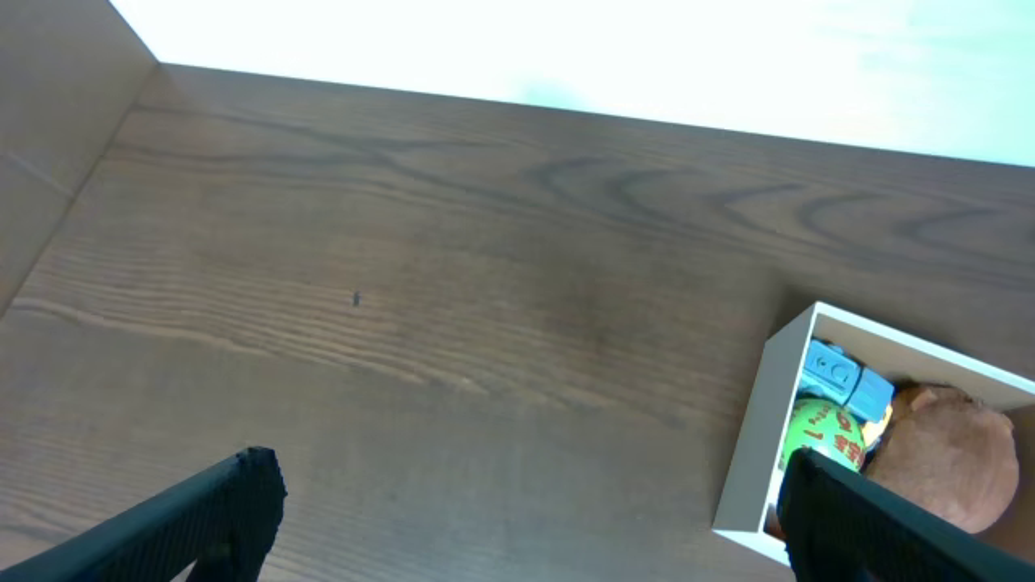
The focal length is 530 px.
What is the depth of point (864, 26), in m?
0.470
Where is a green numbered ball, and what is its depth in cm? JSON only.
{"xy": [825, 429], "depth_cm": 38.7}
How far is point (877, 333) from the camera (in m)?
0.409
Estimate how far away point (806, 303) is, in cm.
52.4
